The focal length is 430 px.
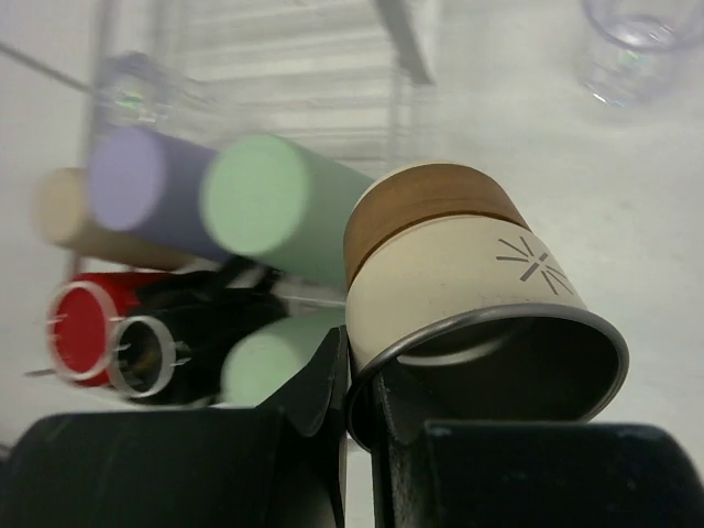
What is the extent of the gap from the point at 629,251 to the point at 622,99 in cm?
11.1

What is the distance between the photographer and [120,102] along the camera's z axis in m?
0.299

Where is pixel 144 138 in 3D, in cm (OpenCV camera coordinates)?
(-11.6, -7.2, 23.1)

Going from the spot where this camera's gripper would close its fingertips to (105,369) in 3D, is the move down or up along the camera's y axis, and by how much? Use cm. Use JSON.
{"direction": "down", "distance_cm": 4.8}

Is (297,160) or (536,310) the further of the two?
(297,160)

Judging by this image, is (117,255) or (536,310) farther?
(117,255)

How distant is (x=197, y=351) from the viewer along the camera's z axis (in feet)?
0.806

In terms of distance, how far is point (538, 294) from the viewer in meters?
0.099

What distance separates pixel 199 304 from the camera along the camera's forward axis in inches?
10.35

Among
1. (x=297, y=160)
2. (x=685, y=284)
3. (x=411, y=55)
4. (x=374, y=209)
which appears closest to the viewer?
(x=374, y=209)

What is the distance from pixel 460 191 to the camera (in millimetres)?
132

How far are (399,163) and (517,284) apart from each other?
28.0cm

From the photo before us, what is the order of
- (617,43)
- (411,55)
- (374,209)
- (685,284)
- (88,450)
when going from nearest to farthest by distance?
1. (88,450)
2. (374,209)
3. (411,55)
4. (685,284)
5. (617,43)

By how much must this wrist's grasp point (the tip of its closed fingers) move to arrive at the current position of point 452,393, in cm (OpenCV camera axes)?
(3.3, 2.4, 0.0)

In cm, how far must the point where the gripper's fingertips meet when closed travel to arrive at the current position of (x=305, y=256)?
8.3

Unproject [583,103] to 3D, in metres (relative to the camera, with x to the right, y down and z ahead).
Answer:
(0.165, -0.124, 0.318)

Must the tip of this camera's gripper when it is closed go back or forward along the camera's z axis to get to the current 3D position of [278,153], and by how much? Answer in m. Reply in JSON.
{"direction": "forward", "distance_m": 0.053}

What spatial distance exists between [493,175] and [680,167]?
0.408 feet

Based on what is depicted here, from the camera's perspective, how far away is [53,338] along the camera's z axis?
0.309m

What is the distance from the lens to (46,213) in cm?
28.8

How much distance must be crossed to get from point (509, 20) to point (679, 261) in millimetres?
223

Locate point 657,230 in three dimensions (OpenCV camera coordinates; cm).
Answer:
(20.6, -2.8, 29.7)

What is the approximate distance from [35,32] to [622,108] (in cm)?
66.1

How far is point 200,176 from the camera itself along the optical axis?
248 mm

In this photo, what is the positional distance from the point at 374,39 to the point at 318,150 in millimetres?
108

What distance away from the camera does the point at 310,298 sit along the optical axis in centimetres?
38.1

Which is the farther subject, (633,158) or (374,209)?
(633,158)
